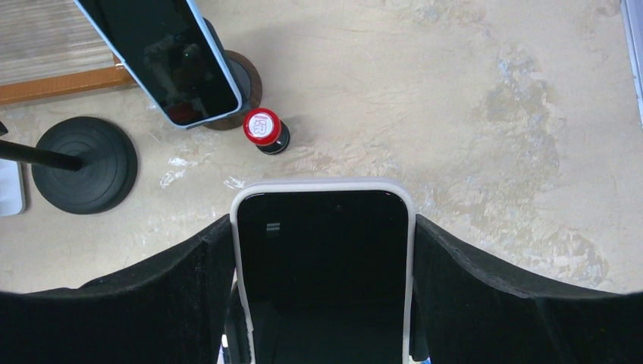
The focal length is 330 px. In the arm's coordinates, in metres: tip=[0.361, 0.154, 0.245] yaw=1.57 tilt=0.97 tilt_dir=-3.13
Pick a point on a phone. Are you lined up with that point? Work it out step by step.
Phone: at (322, 230)
Spot straight below the gripper: (324, 220)
Offset right in the image ≈ 0.000 m
Offset up in the image ≈ -0.003 m
Image right, in the arm's axes = (cos(yaw), sin(yaw)) = (cos(1.57), sin(1.57)) = (0.001, 1.000)
Image up, in the arm's axes = (-sin(yaw), cos(yaw)) = (-1.000, 0.001)
Move = offset right * image right + offset up * image up = 0.000 * (0.001, 1.000) + (-0.003) * (-1.000, 0.001) = (0.003, 0.000) m
Target = tip + move = (0.361, 0.154) + (0.003, 0.000) = (0.364, 0.154) m
Distance to move = sqrt(0.003^2 + 0.000^2) = 0.003 m
Lined up (within 0.02 m)? 0.003 < 0.02, so yes
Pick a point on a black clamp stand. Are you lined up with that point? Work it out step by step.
Black clamp stand: at (83, 159)
Spot straight below the gripper: (324, 220)
Offset right in the image ≈ -0.272 m
Offset up in the image ≈ 0.060 m
Image right, in the arm's axes = (cos(yaw), sin(yaw)) = (cos(1.57), sin(1.57)) = (0.001, 1.000)
Image up, in the arm's axes = (-sin(yaw), cos(yaw)) = (-1.000, 0.001)
Move = offset right * image right + offset up * image up = -0.272 * (0.001, 1.000) + 0.060 * (-1.000, 0.001) = (-0.060, -0.272) m
Target = tip + move = (0.361, 0.154) + (-0.060, -0.272) = (0.301, -0.118) m
Distance to move = sqrt((-0.060)^2 + (-0.272)^2) = 0.279 m
Lined up (within 0.02 m)? 0.279 >= 0.02, so no
